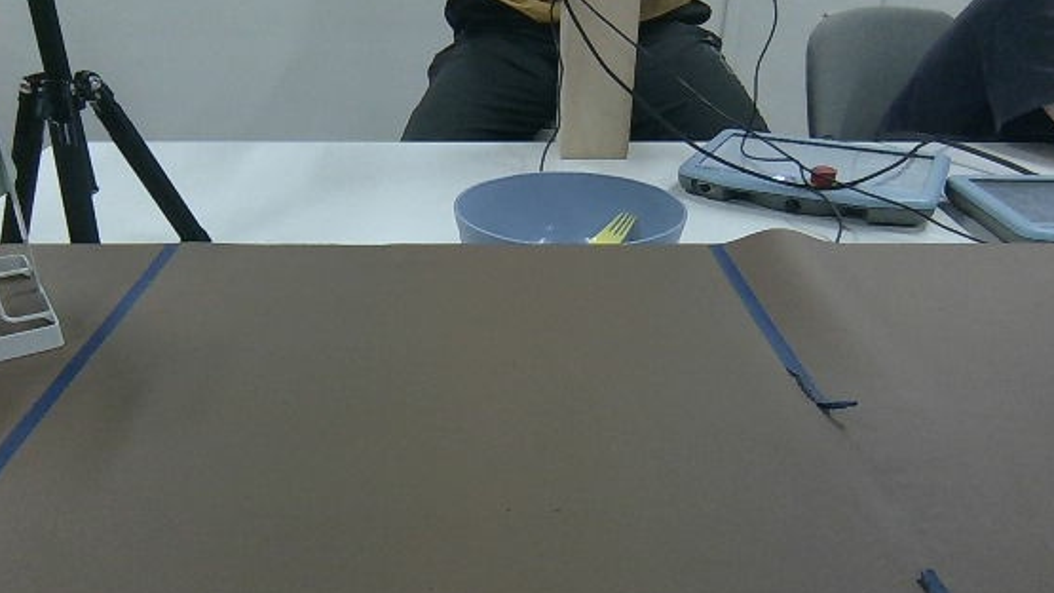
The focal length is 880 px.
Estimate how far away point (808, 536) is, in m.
0.371
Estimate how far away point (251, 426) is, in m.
0.440
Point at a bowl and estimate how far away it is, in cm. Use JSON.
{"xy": [555, 206], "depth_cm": 82.3}
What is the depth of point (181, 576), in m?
0.347
